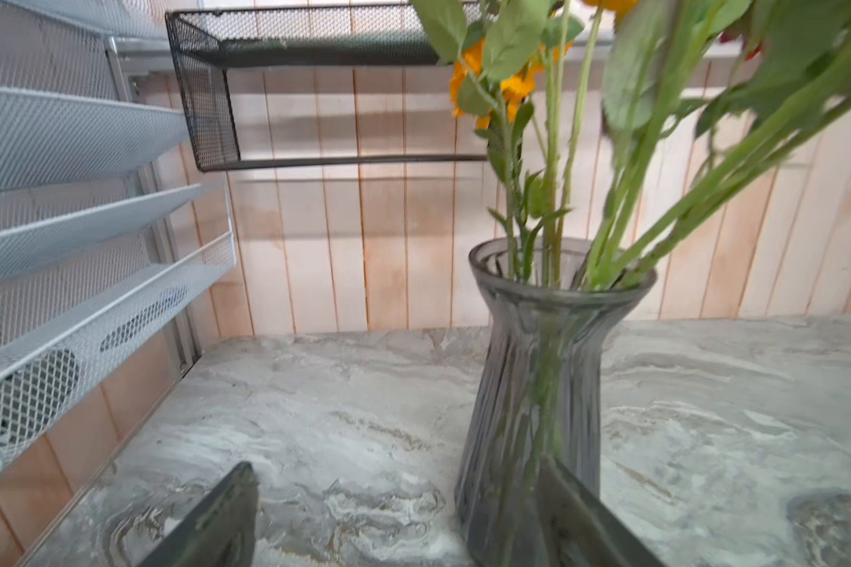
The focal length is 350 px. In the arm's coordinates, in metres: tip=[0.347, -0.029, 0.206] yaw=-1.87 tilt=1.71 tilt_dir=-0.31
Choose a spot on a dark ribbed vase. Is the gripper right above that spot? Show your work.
Dark ribbed vase: at (536, 414)
Where the gripper would land: below the image
Gap right in the image ≈ 0.077 m
Gap up in the image ≈ 0.090 m
Image right, in the arm's axes = (cos(yaw), sin(yaw)) = (cos(-1.87), sin(-1.87)) = (-0.295, -0.956)
Image up, in the arm's axes = (-sin(yaw), cos(yaw)) = (0.956, -0.295)
Move = gap right × image right + gap up × image up = 0.077 × (-0.295, -0.956) + 0.090 × (0.956, -0.295) = (0.063, -0.100) m
Goal = tip + move = (0.347, -0.029) + (0.063, -0.100) = (0.410, -0.129) m
Length of the move = √(0.063² + (-0.100)²) = 0.118 m
Lined up (within 0.02 m)? 0.118 ≥ 0.02, so no
